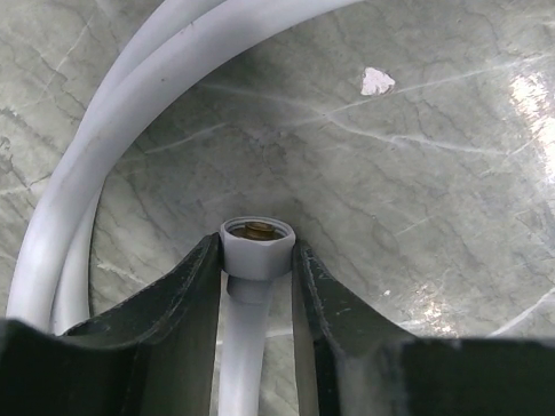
Given the surface at (182, 404) and the surface at (111, 96), return the one closer to the camera.
=> the surface at (182, 404)
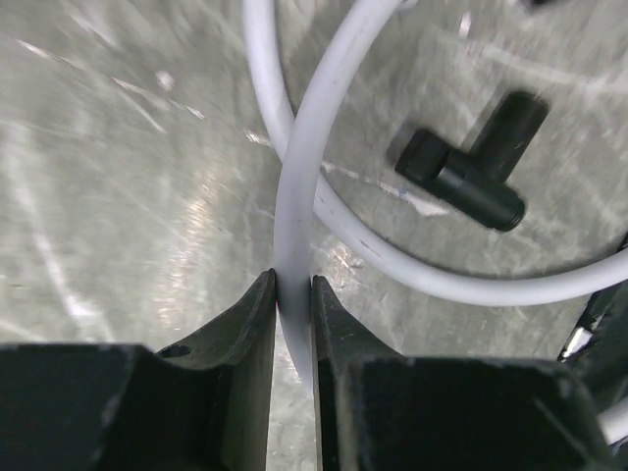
Given the surface at (232, 417) and the surface at (283, 33), return the one closer to the camera.
=> the surface at (232, 417)
